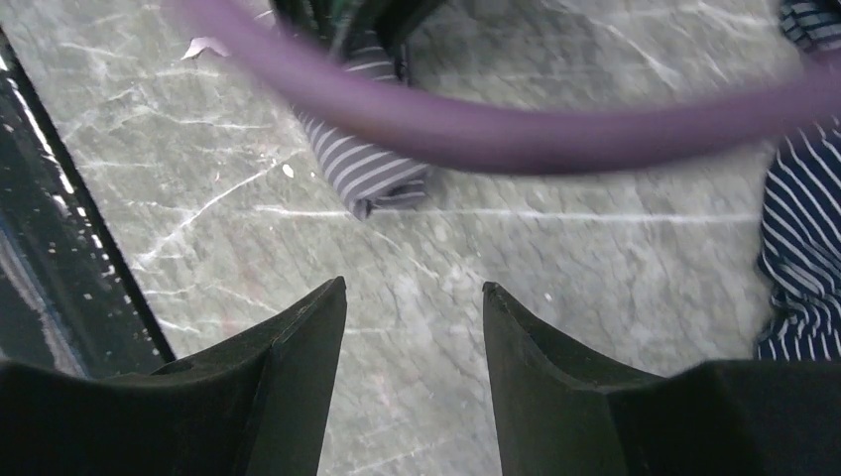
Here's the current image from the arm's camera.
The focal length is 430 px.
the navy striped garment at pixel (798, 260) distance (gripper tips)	21.1cm
